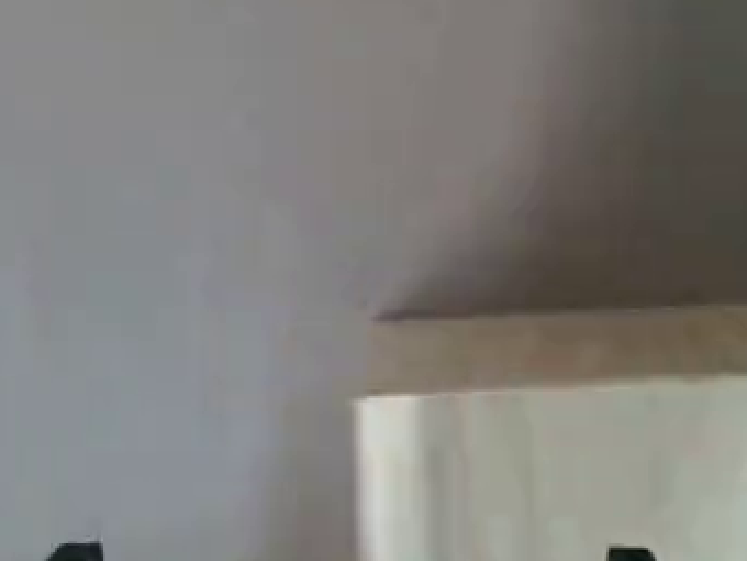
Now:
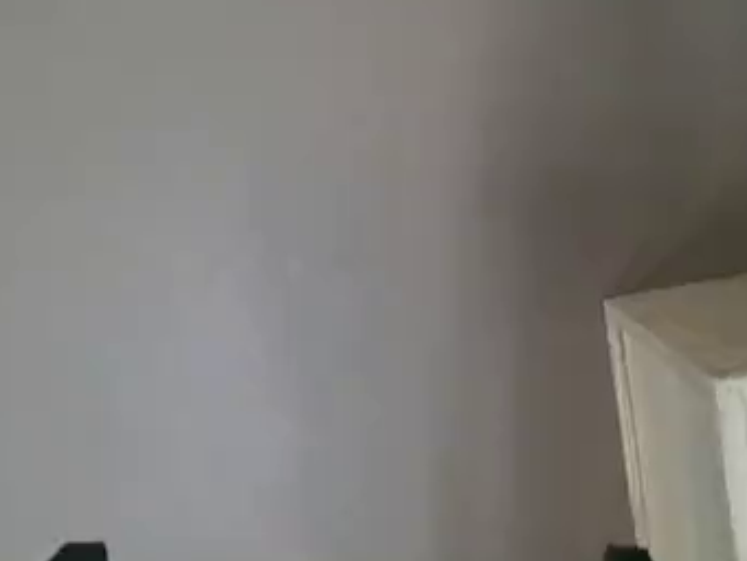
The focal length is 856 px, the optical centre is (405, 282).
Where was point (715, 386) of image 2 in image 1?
[360, 400]
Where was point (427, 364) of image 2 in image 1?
[187, 366]
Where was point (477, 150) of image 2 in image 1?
[258, 157]
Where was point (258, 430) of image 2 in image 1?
[9, 414]
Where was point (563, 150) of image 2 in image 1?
[342, 167]
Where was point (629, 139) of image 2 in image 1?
[409, 164]
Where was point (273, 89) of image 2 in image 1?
[59, 72]
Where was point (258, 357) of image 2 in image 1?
[16, 340]
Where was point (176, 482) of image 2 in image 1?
out of view
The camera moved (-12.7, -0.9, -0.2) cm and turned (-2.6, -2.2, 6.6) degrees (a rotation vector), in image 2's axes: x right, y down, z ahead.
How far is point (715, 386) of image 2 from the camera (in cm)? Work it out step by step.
Same point in image 1: (360, 400)
Lens distortion: small
Corrected for the turn = (360, 400) rotated by (2.6, 2.2, -6.6) degrees = (405, 363)
Parallax in x = 405 - 715 = -310 px
Pixels from centre = 405 - 405 = 0 px
Depth = (focal length × move right - pixels from centre × move ahead) / parallax = (856 × (-12.7) - 0 × (-0.2)) / (-310) = (-10871.2 - 0) / (-310) = -10871.2 / (-310) = 35.1 cm
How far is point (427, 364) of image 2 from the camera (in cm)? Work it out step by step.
Same point in image 1: (187, 366)
Lens distortion: small
Corrected for the turn = (187, 366) rotated by (2.6, 2.2, -6.6) degrees = (231, 349)
Parallax in x = 231 - 427 = -196 px
Pixels from centre = 231 - 405 = -174 px
Depth = (focal length × move right - pixels from centre × move ahead) / parallax = (856 × (-12.7) - (-174) × (-0.2)) / (-196) = (-10871.2 - 34.8) / (-196) = -10906 / (-196) = 55.6 cm
